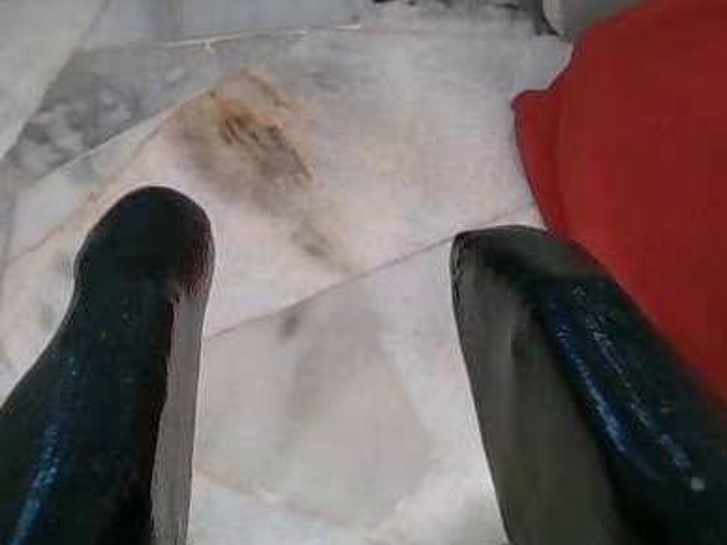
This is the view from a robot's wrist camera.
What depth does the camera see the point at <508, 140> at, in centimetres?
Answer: From where the picture was taken, the point at <508, 140> is about 73.8 cm away.
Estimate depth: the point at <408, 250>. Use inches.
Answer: The point at <408, 250> is at a depth of 27.8 in.
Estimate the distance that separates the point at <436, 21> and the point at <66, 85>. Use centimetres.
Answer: In the real scene, the point at <436, 21> and the point at <66, 85> are separated by 40.6 cm, point to point.
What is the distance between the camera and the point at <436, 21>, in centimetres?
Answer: The distance from the camera to the point at <436, 21> is 79.2 cm.
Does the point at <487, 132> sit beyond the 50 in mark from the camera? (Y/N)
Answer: N
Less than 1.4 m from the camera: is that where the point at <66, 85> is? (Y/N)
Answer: Y
